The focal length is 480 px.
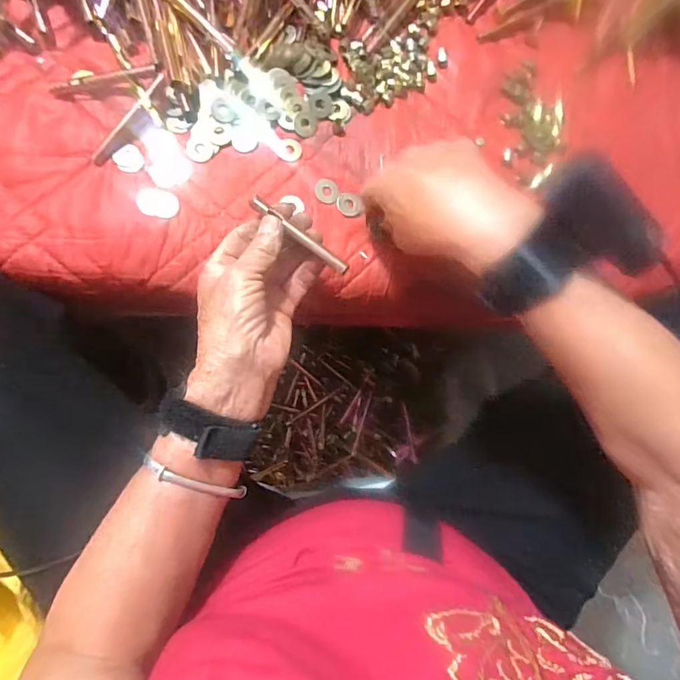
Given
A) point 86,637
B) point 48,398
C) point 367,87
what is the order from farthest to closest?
1. point 367,87
2. point 48,398
3. point 86,637

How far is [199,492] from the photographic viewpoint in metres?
0.31

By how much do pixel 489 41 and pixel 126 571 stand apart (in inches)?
21.68

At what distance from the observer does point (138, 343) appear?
17.04 inches

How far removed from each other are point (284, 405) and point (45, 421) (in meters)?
0.36

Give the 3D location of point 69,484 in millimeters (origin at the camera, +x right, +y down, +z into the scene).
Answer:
(-230, 123, 403)

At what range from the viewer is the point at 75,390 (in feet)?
1.34

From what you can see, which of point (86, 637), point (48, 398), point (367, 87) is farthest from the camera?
point (367, 87)

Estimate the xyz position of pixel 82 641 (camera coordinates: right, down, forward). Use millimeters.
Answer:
(-147, 172, 271)

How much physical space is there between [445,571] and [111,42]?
501 mm

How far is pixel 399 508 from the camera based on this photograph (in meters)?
0.39

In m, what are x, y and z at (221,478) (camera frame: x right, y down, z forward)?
(-0.078, 0.091, 0.311)

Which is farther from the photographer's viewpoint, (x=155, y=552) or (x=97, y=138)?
(x=97, y=138)

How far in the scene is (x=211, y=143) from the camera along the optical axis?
1.346ft

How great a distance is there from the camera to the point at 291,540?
1.153 ft

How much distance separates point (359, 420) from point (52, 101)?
546 millimetres

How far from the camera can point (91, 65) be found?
16.09 inches

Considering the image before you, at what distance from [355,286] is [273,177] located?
0.395 ft

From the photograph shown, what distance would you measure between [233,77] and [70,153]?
0.15 meters

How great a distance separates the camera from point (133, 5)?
15.94 inches

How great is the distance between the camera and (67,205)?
0.39 metres

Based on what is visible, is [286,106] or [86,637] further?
[286,106]
